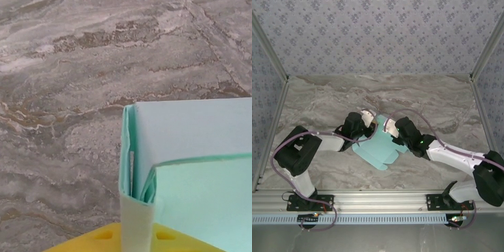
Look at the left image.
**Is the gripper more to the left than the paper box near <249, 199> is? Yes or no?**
yes

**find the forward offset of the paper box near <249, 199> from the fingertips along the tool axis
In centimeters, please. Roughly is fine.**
approximately 2 cm

